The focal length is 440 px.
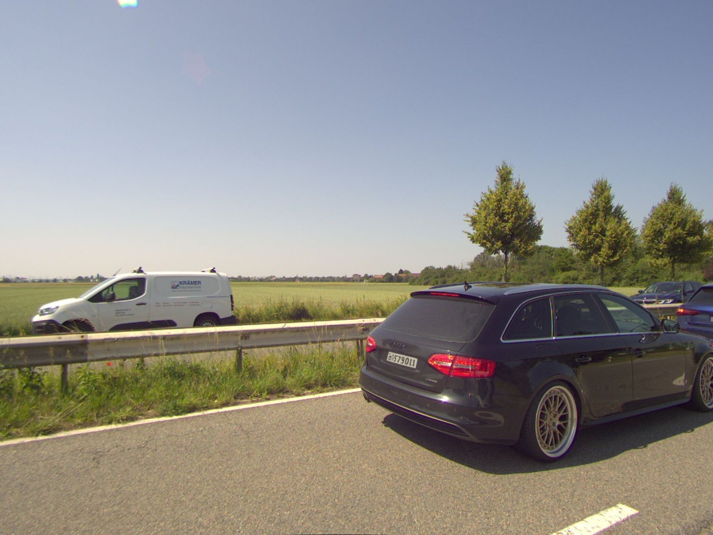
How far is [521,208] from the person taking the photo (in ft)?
96.0

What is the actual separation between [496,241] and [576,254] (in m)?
12.4

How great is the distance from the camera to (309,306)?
1981 cm

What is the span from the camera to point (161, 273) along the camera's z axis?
11.7 metres

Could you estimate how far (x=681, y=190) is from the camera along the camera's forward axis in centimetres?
4424

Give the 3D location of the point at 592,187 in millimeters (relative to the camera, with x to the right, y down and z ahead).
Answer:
(19830, -6509, 37881)

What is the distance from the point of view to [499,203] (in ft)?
97.7

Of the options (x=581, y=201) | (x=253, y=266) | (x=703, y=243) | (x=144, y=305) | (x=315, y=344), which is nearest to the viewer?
(x=315, y=344)

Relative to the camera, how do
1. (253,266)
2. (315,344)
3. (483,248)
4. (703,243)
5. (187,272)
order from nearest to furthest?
(315,344) < (187,272) < (253,266) < (483,248) < (703,243)

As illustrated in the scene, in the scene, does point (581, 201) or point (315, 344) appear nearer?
point (315, 344)

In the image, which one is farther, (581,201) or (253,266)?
(581,201)

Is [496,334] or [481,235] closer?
[496,334]

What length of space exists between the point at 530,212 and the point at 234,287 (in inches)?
961

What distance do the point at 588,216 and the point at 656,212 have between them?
1213cm

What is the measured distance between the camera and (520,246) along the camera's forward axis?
2961 centimetres

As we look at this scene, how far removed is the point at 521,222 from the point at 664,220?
74.9ft

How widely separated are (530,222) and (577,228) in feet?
27.5

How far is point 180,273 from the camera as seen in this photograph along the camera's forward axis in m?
11.3

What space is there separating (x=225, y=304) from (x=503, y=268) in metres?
24.0

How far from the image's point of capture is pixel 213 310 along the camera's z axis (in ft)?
37.8

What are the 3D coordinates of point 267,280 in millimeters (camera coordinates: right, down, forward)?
(-2606, 353, 12616)

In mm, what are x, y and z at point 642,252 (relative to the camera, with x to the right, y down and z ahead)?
(28895, -1458, 45554)

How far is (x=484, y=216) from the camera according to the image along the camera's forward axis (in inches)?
1172
